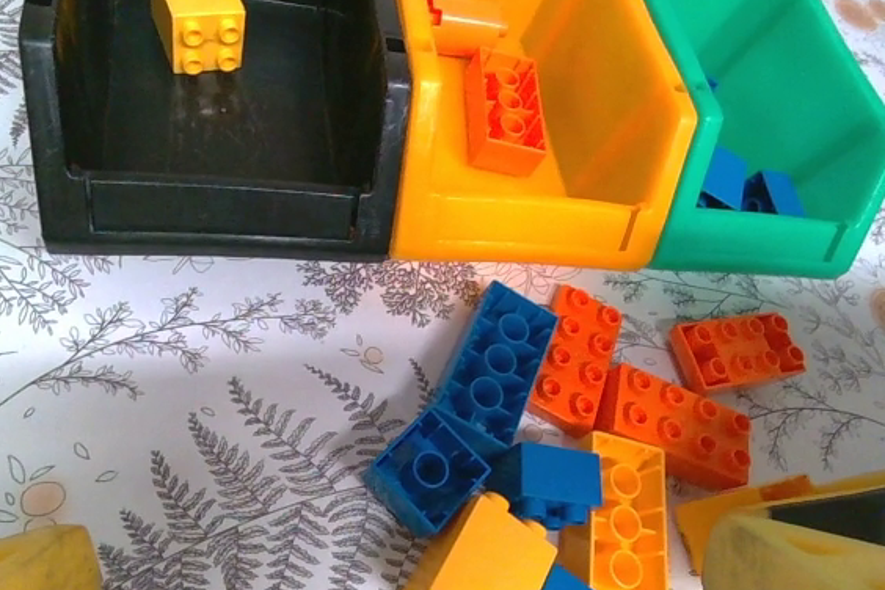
The yellow-orange lego at (200, 14) and the red-orange lego at (702, 435) differ in distance from the gripper's fingertips, and the closer object is the red-orange lego.
The blue lego at (430, 473), when compared with the green container at (739, 14) in the photo, sits on the left.
Vertical direction of the yellow-orange lego at (200, 14) from the blue lego at (430, 473) in the frame: up
Gripper direction (vertical, image) to get away from the green container at (739, 14): down.
